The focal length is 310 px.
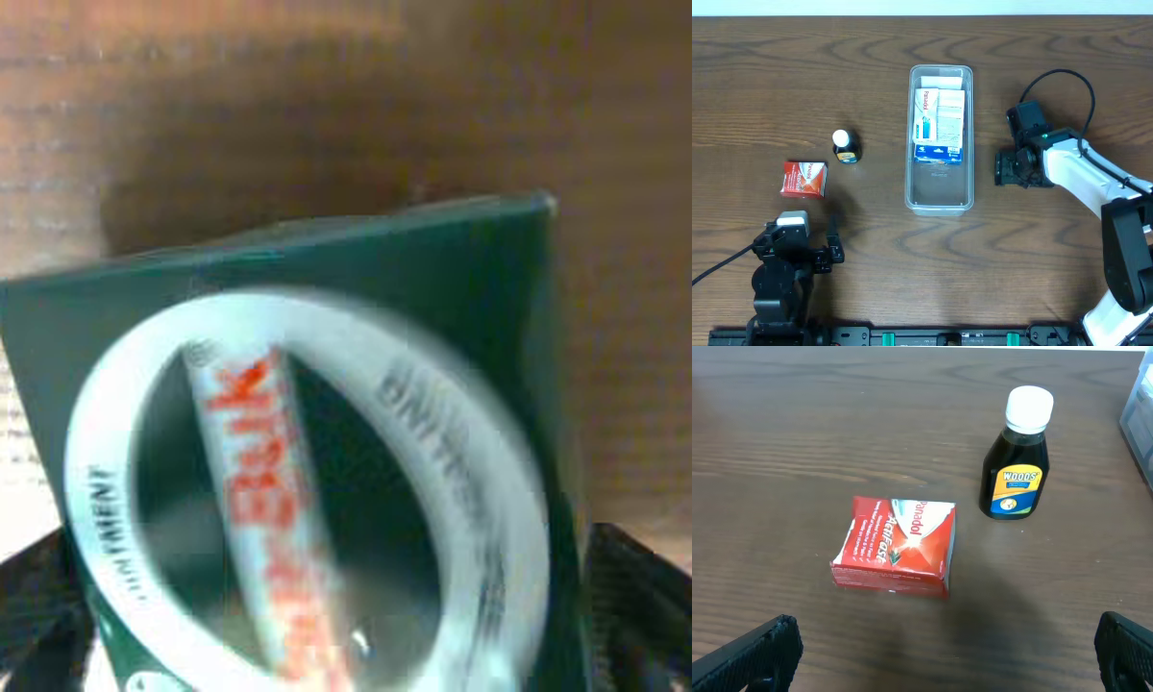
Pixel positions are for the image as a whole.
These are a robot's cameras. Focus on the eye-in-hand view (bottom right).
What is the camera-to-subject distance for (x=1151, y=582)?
23.0 centimetres

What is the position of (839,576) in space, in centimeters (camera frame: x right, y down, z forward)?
(-6.0, 4.2, 23.1)

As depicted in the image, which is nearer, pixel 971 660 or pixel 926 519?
pixel 971 660

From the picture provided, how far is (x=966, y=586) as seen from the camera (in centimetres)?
23.8

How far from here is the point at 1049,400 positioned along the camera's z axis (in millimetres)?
204

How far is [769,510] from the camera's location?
0.303m

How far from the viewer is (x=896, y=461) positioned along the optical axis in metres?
0.341

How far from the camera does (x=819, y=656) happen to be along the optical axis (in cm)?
21.1

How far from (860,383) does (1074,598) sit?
0.405m

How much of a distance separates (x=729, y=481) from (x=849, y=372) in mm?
258

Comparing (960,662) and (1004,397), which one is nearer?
(960,662)

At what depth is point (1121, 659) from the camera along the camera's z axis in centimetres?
7.9

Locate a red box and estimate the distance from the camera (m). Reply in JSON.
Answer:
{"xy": [895, 546], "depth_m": 0.225}

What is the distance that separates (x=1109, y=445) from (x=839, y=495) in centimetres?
30.3

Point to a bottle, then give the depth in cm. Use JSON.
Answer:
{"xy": [1017, 456], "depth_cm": 22.6}

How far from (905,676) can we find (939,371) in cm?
43.3

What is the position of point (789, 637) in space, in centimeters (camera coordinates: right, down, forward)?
(-3.9, 3.4, 9.3)

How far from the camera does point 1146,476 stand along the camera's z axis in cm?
29.9

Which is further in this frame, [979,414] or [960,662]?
[979,414]
